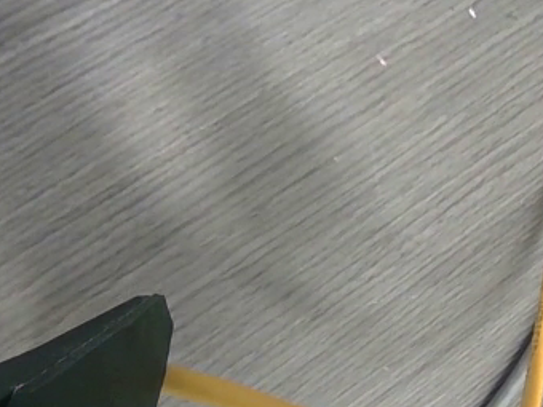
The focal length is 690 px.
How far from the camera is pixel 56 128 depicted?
19.0 centimetres

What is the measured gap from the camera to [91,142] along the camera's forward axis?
0.193m

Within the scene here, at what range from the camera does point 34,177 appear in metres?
0.191

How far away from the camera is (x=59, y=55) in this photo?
0.612ft

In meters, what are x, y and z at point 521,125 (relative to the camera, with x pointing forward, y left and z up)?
(0.227, -0.085, 0.027)

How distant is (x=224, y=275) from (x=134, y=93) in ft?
0.190

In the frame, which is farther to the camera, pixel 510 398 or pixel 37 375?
pixel 510 398

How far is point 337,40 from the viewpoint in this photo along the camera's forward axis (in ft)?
0.670

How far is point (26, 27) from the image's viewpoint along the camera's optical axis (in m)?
0.183

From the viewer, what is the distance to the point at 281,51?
201mm

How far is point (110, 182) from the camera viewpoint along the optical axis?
0.196 m

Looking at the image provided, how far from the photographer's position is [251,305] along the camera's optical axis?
0.215 meters

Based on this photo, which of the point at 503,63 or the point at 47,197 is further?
the point at 503,63

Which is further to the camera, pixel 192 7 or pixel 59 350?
pixel 192 7

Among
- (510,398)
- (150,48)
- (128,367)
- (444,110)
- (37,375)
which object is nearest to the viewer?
(37,375)

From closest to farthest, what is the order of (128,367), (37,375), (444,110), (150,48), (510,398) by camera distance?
(37,375) → (128,367) → (150,48) → (444,110) → (510,398)

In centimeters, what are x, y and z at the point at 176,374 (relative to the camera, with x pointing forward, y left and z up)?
(20.2, 2.6, -4.9)

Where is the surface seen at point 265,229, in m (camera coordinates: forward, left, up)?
(0.210, 0.001, -0.008)

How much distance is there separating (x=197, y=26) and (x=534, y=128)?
0.117 metres

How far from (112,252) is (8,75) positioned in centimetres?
5.3

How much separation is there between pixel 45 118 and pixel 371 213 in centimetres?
9.7

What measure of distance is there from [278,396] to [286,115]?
0.090 m

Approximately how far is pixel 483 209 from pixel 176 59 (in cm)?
11.2
